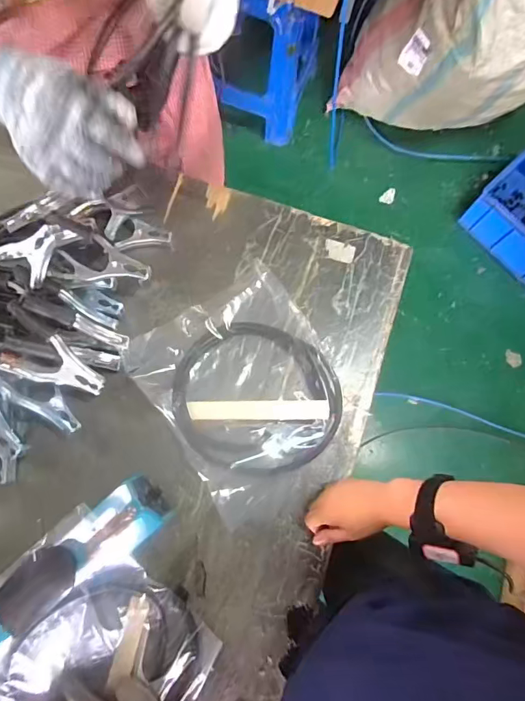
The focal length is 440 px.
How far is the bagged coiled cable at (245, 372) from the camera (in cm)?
61.3
